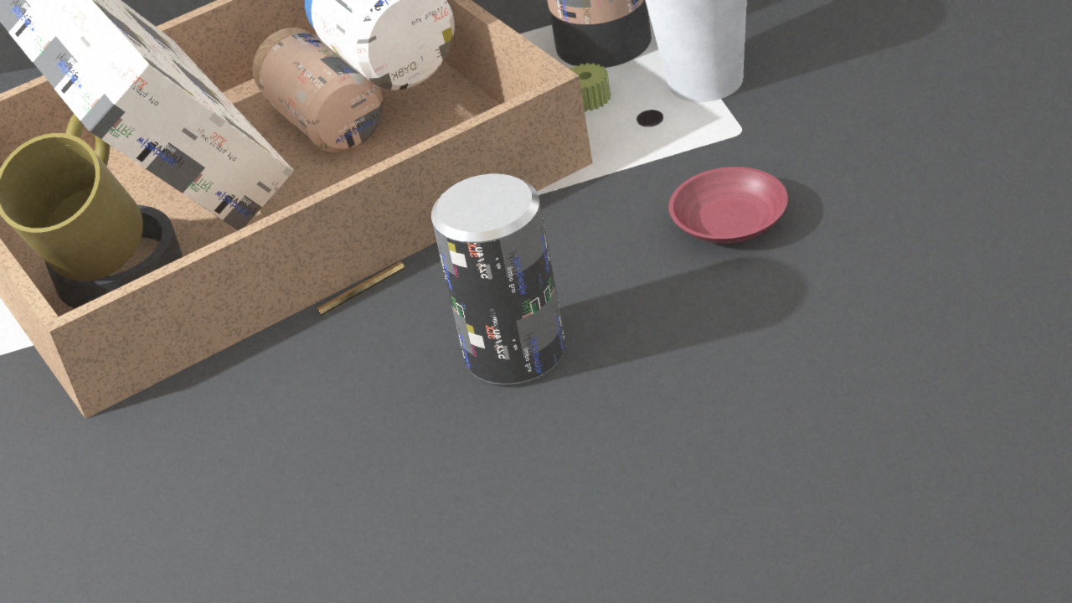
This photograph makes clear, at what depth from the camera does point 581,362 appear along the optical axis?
1.181m

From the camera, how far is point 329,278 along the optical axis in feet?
4.150

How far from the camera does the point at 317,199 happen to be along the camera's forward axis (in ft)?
4.037

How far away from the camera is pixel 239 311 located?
123.7cm

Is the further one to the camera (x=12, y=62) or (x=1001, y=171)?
(x=12, y=62)

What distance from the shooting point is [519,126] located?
1292mm

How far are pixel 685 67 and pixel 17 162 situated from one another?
47.7cm

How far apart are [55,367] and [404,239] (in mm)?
248

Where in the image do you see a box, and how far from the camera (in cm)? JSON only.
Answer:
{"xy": [149, 101], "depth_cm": 119.0}

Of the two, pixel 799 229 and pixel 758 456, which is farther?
pixel 799 229

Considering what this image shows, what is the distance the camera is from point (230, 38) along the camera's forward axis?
57.99 inches

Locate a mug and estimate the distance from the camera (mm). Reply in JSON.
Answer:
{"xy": [58, 193], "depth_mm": 1296}

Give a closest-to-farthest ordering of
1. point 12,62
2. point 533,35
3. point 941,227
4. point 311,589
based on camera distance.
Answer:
point 311,589, point 941,227, point 533,35, point 12,62

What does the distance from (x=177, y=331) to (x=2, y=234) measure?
0.792 ft

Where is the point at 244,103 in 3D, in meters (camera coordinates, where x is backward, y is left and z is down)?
(-1.475, 0.230, -0.156)

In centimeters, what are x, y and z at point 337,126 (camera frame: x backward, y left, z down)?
(-137.6, 14.6, -12.9)

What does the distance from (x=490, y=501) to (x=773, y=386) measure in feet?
0.616

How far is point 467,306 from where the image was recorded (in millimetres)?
1136

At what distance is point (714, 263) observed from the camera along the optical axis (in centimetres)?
123.8
